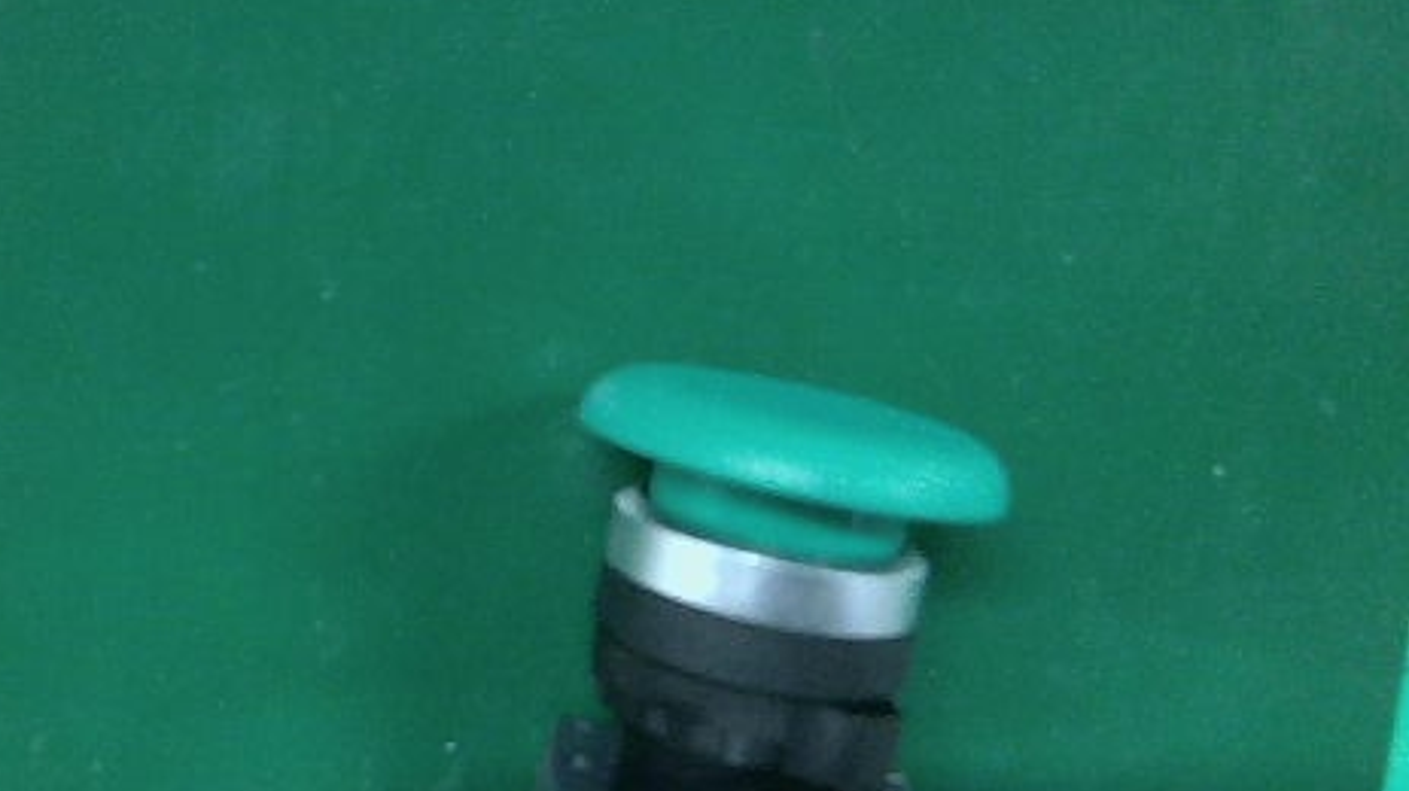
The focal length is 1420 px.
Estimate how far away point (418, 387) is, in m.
0.13
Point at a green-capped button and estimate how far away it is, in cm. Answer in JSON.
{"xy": [801, 473], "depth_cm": 11.6}
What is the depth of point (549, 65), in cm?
13.3
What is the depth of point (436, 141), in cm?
13.3
